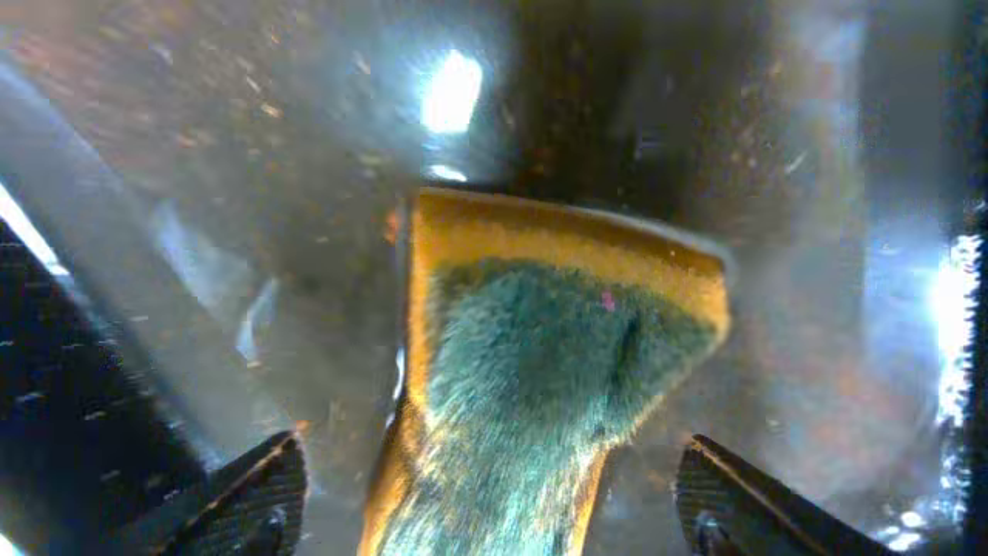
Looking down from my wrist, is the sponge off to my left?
no
